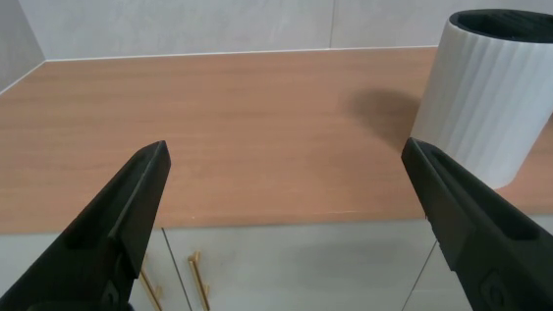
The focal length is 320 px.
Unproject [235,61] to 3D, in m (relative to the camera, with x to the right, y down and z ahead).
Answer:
(-0.110, -0.248, 0.839)

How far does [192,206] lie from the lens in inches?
16.22

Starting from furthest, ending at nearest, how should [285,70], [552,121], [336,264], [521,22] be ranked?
1. [285,70]
2. [552,121]
3. [336,264]
4. [521,22]

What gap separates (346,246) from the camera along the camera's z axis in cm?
47.0

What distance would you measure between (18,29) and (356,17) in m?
0.86

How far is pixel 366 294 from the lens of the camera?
23.01 inches

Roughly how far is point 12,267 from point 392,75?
816mm

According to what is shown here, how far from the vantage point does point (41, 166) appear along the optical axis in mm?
478

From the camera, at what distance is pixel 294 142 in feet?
1.75

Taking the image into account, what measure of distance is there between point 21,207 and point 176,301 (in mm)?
286

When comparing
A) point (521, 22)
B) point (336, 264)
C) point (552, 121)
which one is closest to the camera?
point (521, 22)

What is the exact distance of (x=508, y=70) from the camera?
0.35m

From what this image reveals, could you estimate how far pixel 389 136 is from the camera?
0.55 m

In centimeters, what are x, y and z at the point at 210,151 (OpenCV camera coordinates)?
(-10.7, -0.7, 51.2)

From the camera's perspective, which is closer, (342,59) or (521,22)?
(521,22)

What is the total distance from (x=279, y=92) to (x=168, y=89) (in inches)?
9.69

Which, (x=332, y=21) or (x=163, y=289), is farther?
(x=332, y=21)

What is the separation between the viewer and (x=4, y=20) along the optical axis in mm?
713

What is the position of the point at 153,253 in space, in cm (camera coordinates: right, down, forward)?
(-17.5, 13.9, 44.0)

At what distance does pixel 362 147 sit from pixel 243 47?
0.52 m

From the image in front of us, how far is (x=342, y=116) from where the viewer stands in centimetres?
60.5

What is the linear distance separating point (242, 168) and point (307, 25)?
1.817 feet

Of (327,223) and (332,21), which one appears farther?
(332,21)
